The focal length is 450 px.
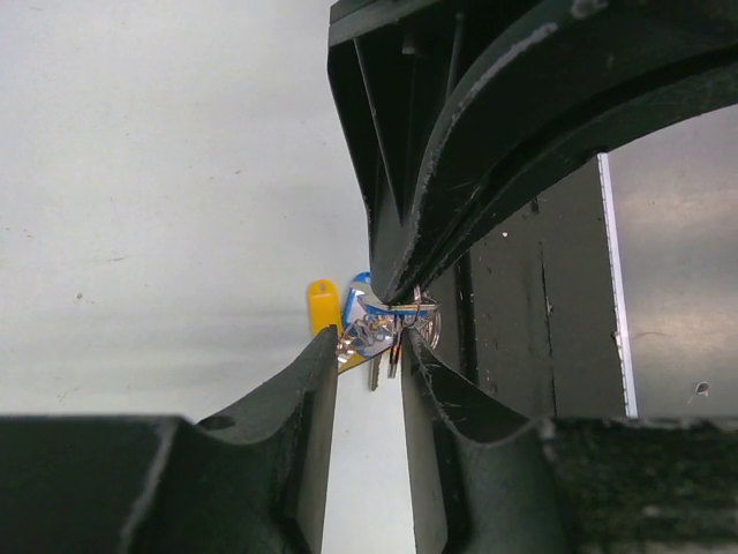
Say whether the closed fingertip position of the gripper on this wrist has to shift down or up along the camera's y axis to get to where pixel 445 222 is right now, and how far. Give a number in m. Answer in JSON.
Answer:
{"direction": "up", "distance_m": 0.032}

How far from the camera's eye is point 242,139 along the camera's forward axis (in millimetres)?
351

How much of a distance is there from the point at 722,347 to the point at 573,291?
13.7 cm

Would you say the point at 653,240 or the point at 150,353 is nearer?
the point at 150,353

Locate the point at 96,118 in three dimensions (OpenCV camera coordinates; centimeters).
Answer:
(-21.2, -12.4, 34.1)

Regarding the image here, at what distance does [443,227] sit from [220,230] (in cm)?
26.4

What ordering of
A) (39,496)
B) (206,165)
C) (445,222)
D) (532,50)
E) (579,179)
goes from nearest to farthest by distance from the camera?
(39,496), (532,50), (445,222), (206,165), (579,179)

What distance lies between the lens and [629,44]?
0.204 feet

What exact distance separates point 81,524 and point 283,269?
31.6cm

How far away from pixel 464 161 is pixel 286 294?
26.5 centimetres

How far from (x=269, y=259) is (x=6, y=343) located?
19.2 cm

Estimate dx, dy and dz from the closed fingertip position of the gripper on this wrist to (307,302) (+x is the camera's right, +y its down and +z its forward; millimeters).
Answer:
(-48, -1, 191)

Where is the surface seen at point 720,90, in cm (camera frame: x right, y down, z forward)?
(5.5, -3.0, 7.1)

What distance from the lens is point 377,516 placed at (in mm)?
325

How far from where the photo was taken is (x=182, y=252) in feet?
1.10

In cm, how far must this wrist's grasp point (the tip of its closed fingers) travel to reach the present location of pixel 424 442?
6.9

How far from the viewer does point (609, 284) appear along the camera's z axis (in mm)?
362

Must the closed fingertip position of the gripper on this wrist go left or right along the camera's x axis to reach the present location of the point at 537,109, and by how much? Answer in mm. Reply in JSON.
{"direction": "right", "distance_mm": 30}

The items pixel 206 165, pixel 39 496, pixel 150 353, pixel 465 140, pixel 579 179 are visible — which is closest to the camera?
pixel 39 496

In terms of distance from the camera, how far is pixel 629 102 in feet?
0.24

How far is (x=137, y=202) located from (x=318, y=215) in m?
0.14

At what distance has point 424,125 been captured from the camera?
0.343 ft

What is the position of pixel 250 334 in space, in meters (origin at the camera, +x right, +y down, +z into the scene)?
(-0.090, 0.039, 0.333)

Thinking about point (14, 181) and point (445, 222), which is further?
point (14, 181)

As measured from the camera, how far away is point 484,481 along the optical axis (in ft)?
0.17

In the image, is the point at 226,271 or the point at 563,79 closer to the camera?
the point at 563,79

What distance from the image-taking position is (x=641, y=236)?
14.69 inches
